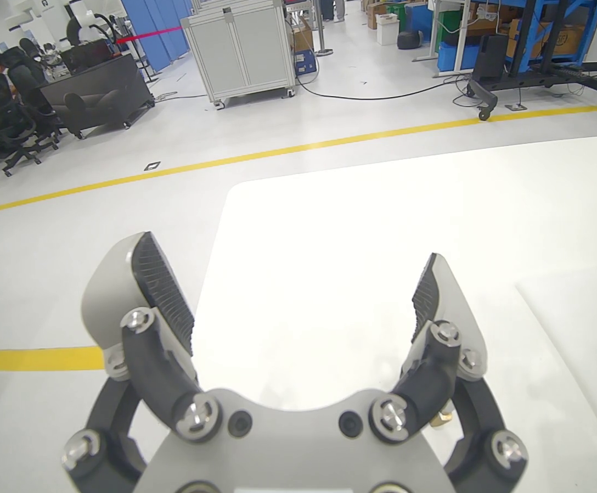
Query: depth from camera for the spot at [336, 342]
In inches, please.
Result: 10.2 in
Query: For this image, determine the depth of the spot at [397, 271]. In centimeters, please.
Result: 30.0 cm
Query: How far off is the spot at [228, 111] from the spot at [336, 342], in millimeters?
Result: 3120 mm
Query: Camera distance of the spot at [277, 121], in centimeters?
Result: 244.0 cm
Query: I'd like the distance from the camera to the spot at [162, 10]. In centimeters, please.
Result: 464.5 cm
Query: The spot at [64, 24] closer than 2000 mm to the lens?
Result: no
